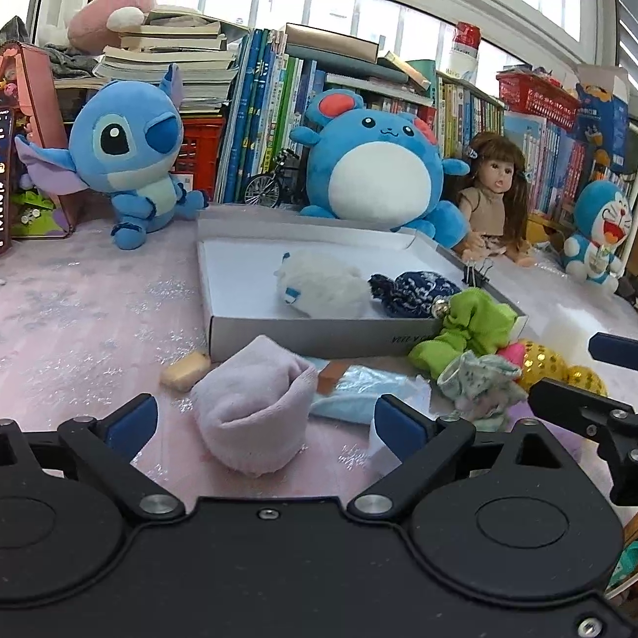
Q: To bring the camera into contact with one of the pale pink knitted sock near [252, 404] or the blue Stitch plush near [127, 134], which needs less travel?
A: the pale pink knitted sock
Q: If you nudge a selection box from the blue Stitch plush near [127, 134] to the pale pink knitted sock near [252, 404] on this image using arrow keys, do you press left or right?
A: right
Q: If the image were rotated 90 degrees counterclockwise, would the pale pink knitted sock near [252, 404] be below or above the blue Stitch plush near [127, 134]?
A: above
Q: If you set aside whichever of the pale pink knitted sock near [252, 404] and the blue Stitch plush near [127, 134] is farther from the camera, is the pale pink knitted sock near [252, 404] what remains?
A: yes
